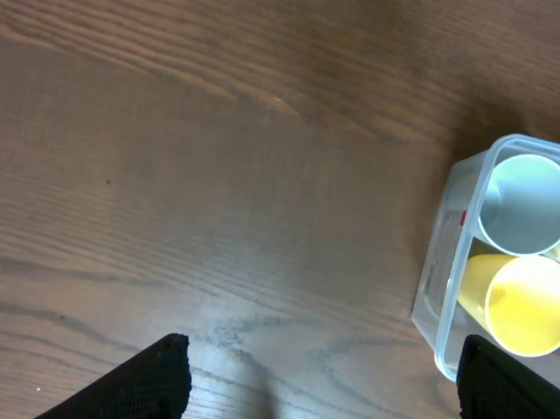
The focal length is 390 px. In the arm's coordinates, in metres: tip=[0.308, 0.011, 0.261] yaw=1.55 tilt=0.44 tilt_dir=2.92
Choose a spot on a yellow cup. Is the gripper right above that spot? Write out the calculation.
Yellow cup: at (520, 299)
Where the gripper would land: (289, 246)
Offset right in the picture ~ 0.191 m
Offset up in the picture ~ -0.038 m
Picture right, in the arm's axes = (cos(yaw), sin(yaw)) = (cos(1.55), sin(1.55)) = (0.021, 1.000)
Picture up, in the arm's axes = (-sin(yaw), cos(yaw)) = (-1.000, 0.021)
Move = offset right * picture right + offset up * picture up = 0.191 * (0.021, 1.000) + (-0.038) * (-1.000, 0.021) = (0.042, 0.190) m
New position = tip + move = (0.308, 0.011) + (0.042, 0.190) = (0.350, 0.201) m
Length of the move = sqrt(0.042**2 + 0.190**2) = 0.195 m
Lined up (within 0.02 m)? 0.195 >= 0.02, so no
